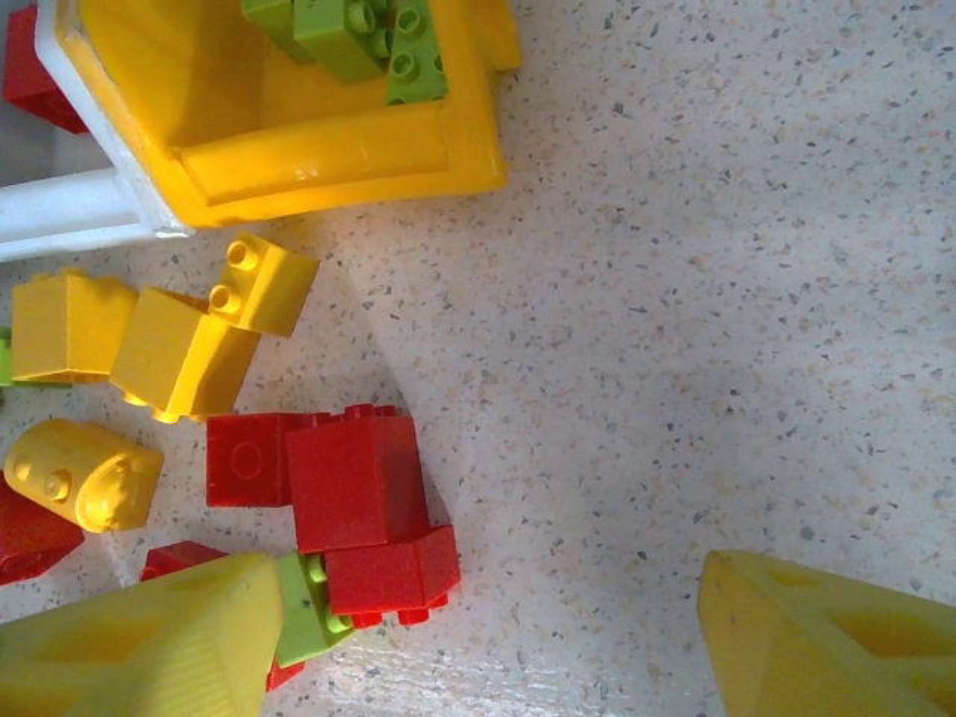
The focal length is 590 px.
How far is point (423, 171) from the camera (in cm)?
17.7
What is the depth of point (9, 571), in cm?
23.7
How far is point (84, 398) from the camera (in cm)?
25.9
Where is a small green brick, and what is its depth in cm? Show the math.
Pixel: (314, 631)
Opposite edges: (314, 657), (316, 555)
Apparent span = sqrt((316 - 314)^2 + (657 - 555)^2) = 102 px
Real span: about 3.0 cm
Distance from the camera = focal length * real span / apparent span = 590 * 3.0 / 102 = 17.4 cm
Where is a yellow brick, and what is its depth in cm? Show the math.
Pixel: (84, 471)
Opposite edges: (15, 442), (150, 503)
Apparent span = sqrt((150 - 15)^2 + (503 - 442)^2) = 148 px
Real span: about 5.6 cm
Distance from the camera = focal length * real span / apparent span = 590 * 5.6 / 148 = 22.3 cm
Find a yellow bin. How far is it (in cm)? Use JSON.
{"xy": [151, 67], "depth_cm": 18.6}
